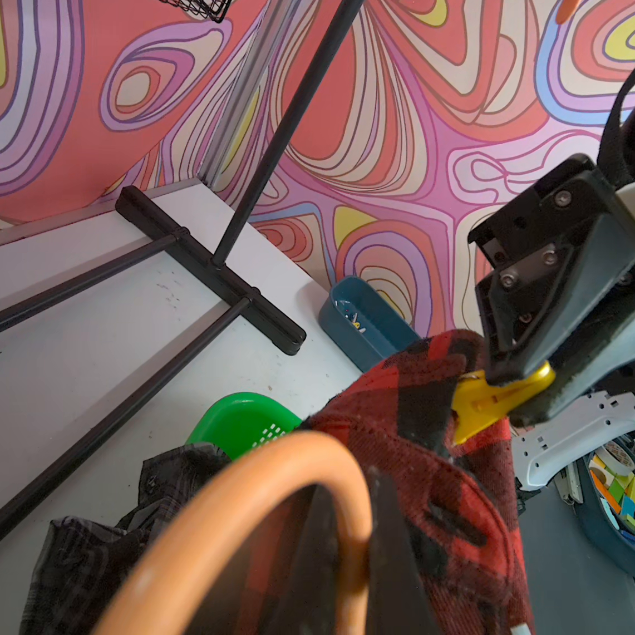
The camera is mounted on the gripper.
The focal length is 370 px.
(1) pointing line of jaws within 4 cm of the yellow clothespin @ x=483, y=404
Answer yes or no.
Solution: no
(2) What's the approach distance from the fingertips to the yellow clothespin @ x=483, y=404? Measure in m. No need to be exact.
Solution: approximately 0.04 m
